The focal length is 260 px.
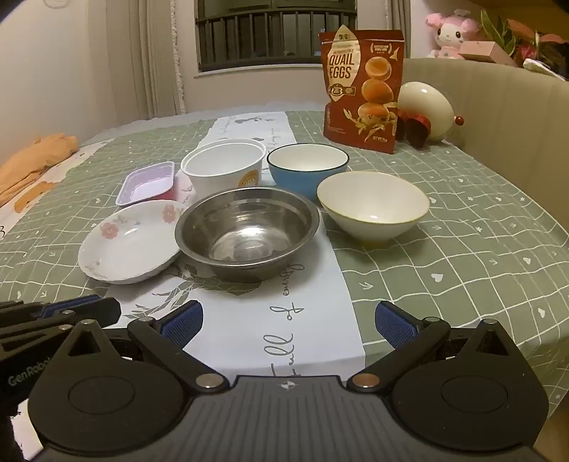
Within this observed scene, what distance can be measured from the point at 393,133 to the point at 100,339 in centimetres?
71.8

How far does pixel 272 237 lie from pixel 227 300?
0.364 ft

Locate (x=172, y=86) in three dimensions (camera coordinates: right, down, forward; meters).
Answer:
(-1.027, -1.356, 1.903)

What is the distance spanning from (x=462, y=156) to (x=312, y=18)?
2009 millimetres

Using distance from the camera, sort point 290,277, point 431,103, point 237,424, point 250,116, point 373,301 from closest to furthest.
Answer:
point 237,424, point 373,301, point 290,277, point 431,103, point 250,116

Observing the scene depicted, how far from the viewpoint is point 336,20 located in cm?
169.1

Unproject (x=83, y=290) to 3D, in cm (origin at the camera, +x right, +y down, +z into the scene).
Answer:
(-28.2, 6.9, 28.1)

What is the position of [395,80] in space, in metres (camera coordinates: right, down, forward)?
(0.275, -0.407, 0.549)

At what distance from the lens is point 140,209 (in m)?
0.400

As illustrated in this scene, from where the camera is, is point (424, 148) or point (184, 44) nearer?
point (424, 148)

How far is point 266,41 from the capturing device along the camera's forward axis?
1.824 metres

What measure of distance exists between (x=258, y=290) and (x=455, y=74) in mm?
952

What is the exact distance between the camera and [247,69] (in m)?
1.930

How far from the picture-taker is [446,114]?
618mm

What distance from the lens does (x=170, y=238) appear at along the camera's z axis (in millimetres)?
368

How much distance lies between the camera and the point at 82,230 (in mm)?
409

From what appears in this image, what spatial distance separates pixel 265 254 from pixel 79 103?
1.774 metres

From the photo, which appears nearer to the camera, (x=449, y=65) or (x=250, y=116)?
(x=449, y=65)

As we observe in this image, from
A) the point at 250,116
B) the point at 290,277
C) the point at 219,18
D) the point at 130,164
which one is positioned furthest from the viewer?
the point at 219,18

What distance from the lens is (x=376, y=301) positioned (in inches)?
9.95

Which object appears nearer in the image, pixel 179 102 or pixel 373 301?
pixel 373 301

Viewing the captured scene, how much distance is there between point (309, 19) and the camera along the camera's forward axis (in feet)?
5.610

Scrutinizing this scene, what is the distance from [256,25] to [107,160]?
1.872 meters
